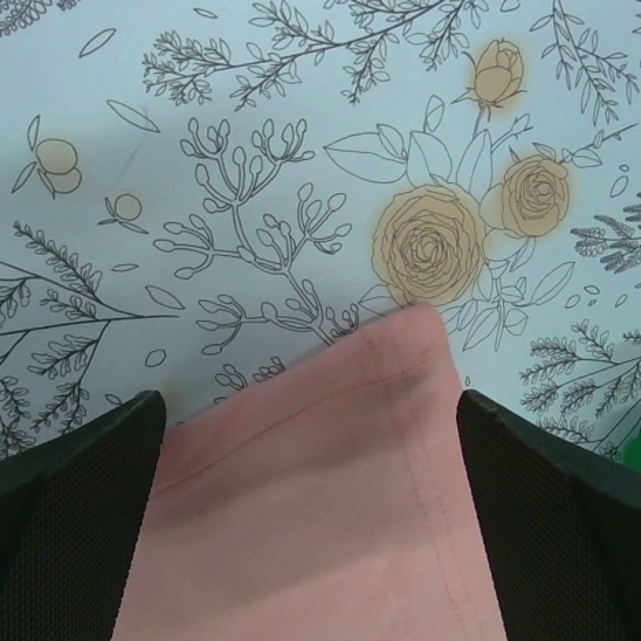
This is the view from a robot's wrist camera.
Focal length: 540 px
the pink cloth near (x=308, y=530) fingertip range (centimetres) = 5.2
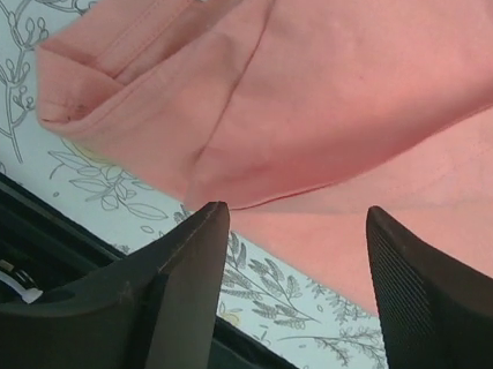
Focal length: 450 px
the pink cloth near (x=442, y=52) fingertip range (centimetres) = 10.8
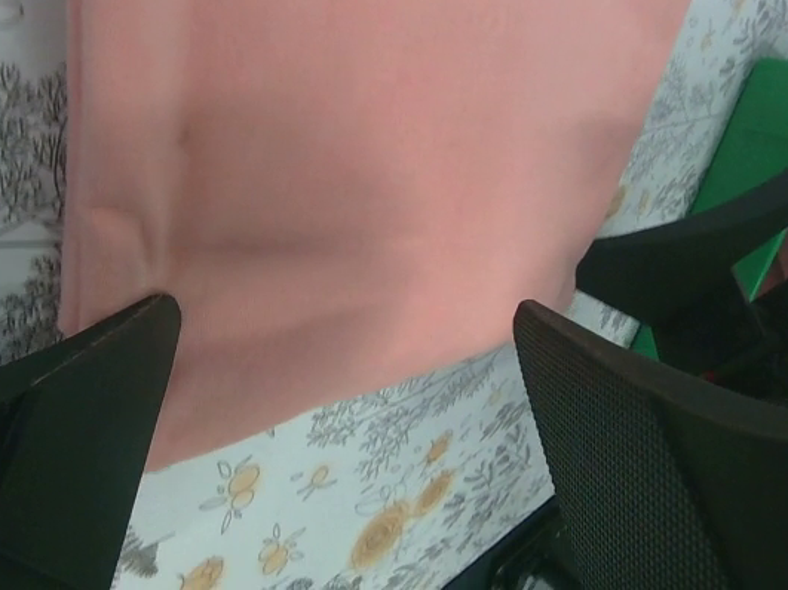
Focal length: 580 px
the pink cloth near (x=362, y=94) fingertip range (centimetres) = 6.0
